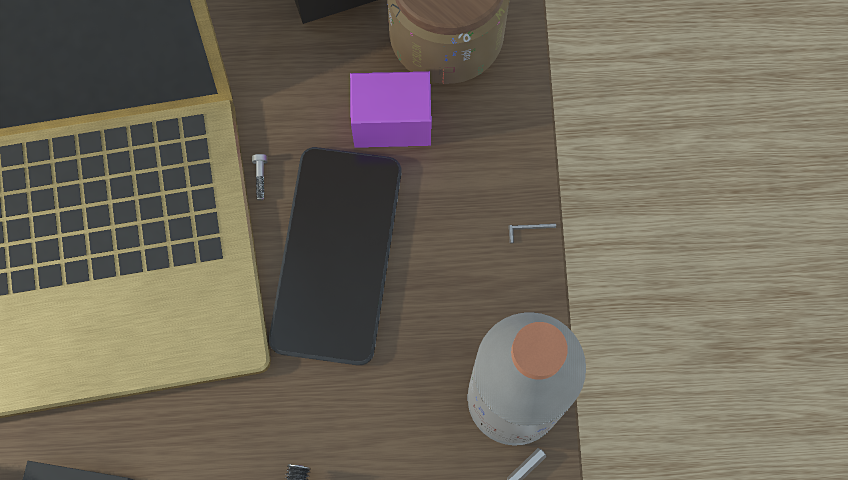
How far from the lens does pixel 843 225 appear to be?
1846 mm

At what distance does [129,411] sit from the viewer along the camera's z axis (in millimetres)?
854

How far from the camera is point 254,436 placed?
33.45 inches

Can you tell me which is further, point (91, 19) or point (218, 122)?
point (218, 122)

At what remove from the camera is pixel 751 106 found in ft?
6.222

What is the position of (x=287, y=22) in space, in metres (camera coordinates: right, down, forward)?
(-0.104, -0.165, 0.932)

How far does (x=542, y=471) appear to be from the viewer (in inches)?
33.22

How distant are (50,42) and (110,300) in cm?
18.2

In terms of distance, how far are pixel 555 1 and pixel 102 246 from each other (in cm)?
121.8

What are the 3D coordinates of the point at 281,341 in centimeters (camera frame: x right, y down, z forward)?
(-10.0, 7.1, 85.9)

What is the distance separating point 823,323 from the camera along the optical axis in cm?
180.6

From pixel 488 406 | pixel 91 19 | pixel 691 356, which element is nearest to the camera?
pixel 488 406

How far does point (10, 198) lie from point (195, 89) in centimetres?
15.4

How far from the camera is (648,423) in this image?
69.55 inches

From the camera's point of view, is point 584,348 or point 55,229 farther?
point 584,348

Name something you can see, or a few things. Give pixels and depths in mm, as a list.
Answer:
- bottle (525, 377): 689 mm
- bolt (260, 174): 891 mm

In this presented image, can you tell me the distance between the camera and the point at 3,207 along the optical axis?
2.889 feet

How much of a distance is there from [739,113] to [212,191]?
47.49 inches
